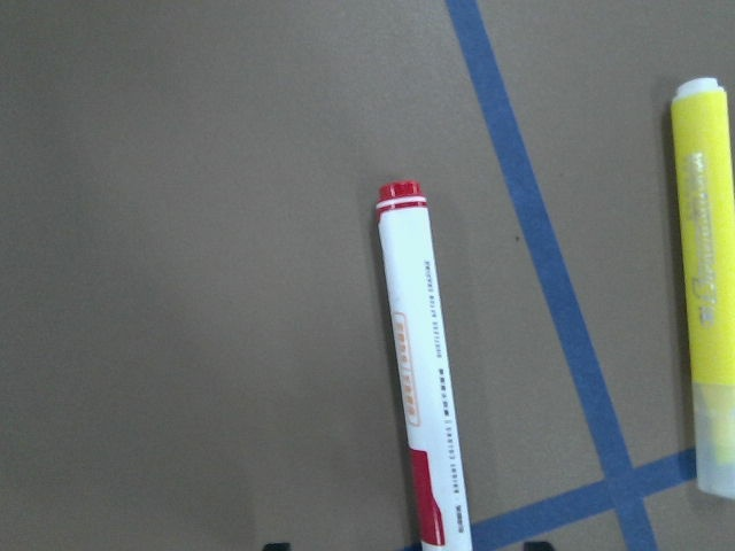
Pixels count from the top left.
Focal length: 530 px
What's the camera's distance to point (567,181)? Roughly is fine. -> approximately 18 centimetres
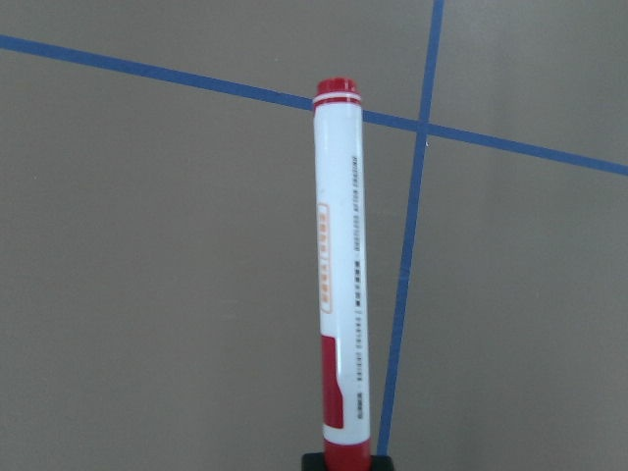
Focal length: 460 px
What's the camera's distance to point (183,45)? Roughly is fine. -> approximately 37 centimetres
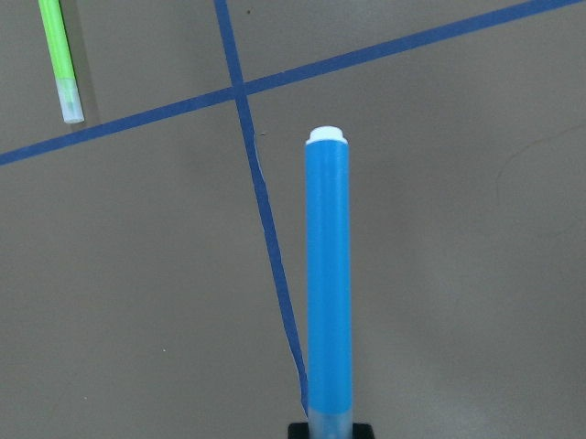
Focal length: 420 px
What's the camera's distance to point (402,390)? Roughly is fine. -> approximately 33 centimetres
